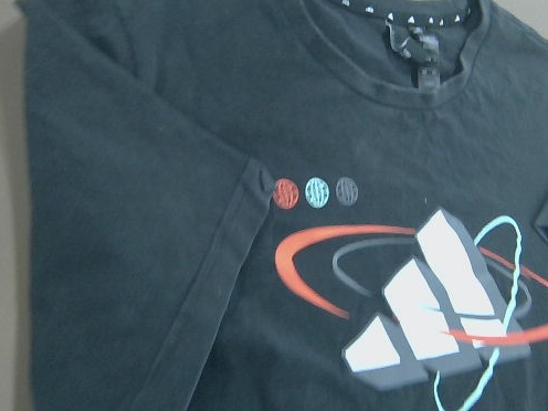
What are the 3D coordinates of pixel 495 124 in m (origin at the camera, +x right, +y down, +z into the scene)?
(0.185, -0.068, 0.429)

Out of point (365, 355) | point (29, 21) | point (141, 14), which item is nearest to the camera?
point (29, 21)

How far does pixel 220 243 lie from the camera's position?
0.297 m

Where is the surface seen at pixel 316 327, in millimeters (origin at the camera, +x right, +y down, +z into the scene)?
(26, 73, 311)

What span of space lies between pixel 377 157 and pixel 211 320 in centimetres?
16.5

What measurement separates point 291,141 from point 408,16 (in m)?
0.161

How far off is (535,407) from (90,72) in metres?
0.376

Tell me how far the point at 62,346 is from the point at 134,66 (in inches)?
6.13

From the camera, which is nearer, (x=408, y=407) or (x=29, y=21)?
(x=29, y=21)

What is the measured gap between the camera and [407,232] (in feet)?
1.176

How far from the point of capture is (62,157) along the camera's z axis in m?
0.266

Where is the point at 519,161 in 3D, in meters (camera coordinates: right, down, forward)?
(0.206, -0.037, 0.432)

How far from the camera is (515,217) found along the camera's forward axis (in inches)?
16.26

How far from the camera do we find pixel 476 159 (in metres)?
0.408

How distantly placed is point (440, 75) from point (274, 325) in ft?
0.817

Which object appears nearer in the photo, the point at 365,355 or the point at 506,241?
the point at 365,355

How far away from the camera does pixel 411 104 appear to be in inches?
15.01

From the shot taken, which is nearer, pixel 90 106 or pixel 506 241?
pixel 90 106

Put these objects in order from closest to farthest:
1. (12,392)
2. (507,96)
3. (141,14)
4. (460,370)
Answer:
(12,392), (141,14), (460,370), (507,96)

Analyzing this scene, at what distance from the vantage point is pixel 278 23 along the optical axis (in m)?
0.344

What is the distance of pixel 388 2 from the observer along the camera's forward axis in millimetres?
398

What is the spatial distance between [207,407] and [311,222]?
124 mm

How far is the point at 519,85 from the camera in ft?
1.502
